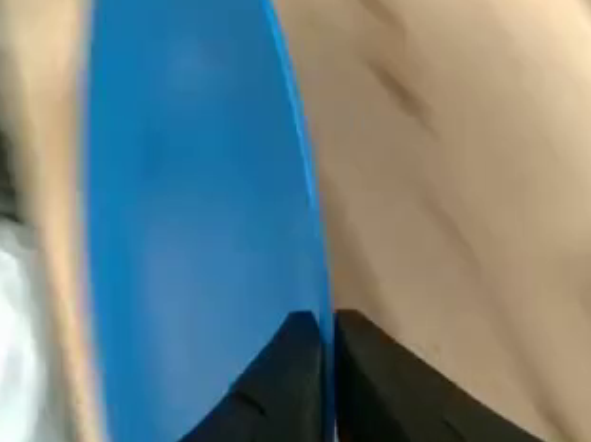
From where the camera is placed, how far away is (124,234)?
8.16 inches

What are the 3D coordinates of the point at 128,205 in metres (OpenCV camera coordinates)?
(-0.056, -0.005, 0.204)

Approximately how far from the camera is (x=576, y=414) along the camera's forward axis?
0.501 feet

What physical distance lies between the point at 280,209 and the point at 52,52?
321 millimetres

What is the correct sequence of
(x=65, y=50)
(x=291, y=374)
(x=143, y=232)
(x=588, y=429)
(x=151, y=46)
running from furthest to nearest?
(x=65, y=50) > (x=143, y=232) > (x=151, y=46) > (x=588, y=429) > (x=291, y=374)

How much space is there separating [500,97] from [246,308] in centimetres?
8.9

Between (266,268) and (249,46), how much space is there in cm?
5.0

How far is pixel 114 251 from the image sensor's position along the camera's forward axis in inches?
8.33

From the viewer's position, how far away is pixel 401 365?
0.268ft

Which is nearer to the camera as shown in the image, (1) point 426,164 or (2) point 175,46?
(2) point 175,46

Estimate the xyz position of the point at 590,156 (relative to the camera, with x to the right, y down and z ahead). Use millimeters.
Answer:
(71, -16, 152)

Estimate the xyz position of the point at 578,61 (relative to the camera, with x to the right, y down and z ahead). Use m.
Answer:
(0.069, -0.039, 0.155)

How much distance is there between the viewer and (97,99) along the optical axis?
205 mm

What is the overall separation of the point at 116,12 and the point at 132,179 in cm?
5.2

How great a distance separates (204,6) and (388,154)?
7.7 centimetres

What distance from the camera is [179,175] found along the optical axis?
0.178 meters

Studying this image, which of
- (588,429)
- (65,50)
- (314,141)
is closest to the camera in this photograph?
(588,429)

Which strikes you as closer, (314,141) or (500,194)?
(500,194)

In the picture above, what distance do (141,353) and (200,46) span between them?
0.334 feet

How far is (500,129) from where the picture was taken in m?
0.169

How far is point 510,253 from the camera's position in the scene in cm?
16.6

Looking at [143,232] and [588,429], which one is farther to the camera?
[143,232]

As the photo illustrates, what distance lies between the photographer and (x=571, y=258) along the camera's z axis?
6.09 inches
